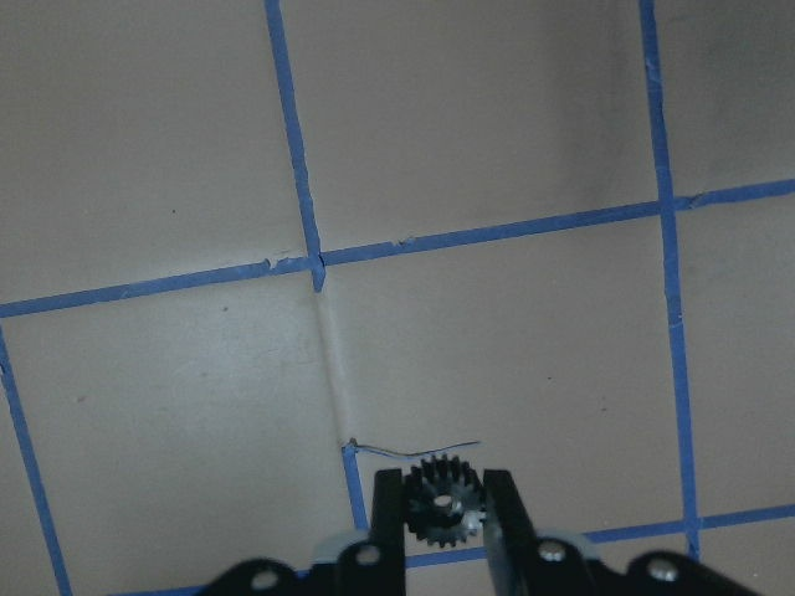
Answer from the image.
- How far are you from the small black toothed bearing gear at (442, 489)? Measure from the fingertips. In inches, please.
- approximately 0.6 inches
